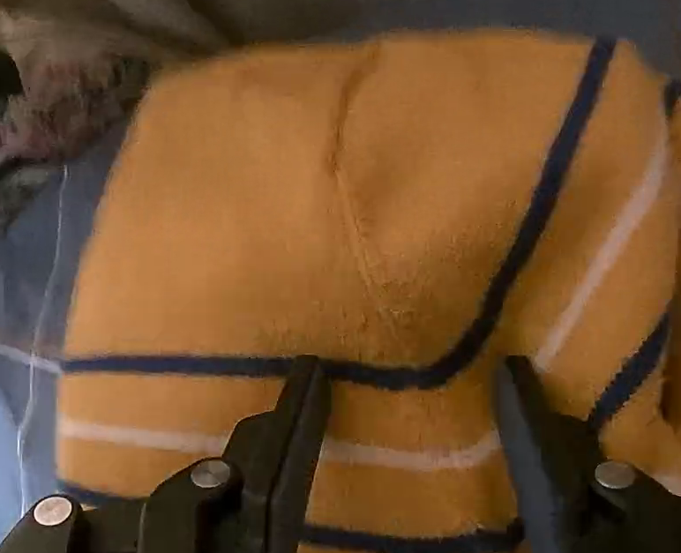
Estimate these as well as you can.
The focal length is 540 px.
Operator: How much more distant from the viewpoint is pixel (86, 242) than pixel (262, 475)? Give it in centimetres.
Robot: 24.9
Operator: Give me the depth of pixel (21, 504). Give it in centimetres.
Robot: 32.4
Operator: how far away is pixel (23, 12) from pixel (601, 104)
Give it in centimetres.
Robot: 34.2
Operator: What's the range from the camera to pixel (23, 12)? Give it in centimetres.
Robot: 27.7
